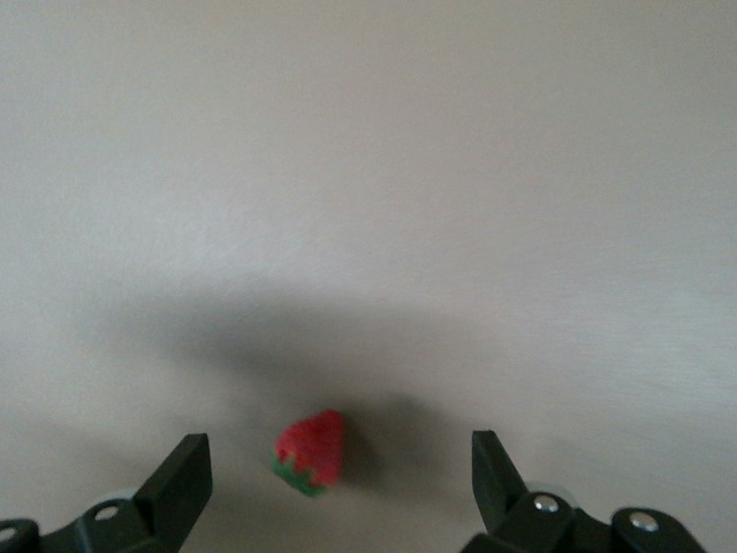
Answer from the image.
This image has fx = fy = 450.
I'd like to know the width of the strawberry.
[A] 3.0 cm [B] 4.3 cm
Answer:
A
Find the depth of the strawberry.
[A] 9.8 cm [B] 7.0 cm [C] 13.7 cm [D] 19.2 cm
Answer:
D
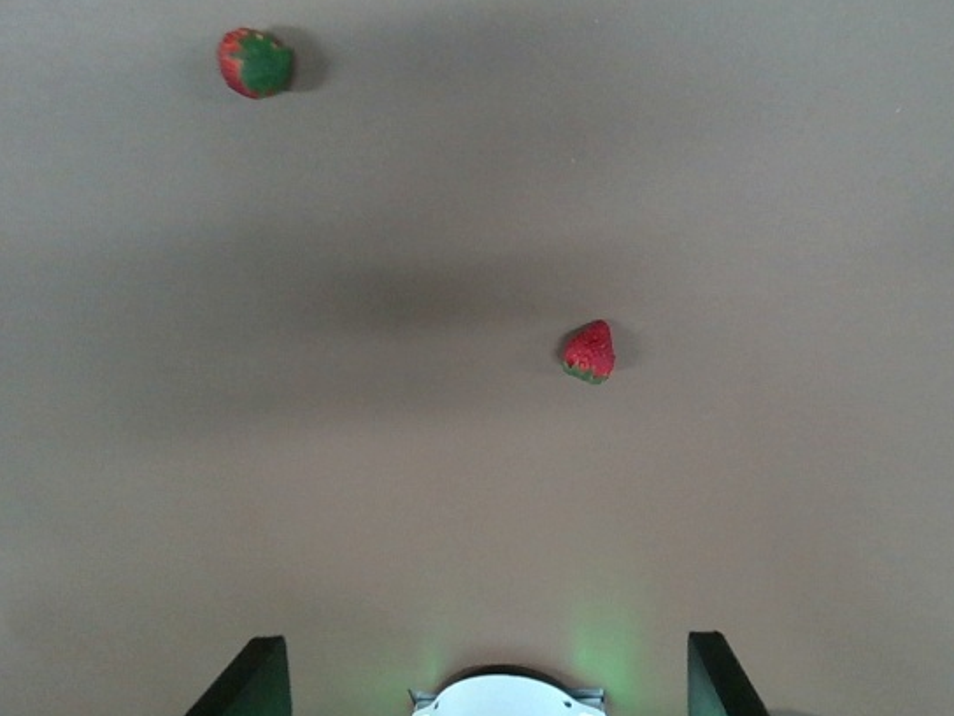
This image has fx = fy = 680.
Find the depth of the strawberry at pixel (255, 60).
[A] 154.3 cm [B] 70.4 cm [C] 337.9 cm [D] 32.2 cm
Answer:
D
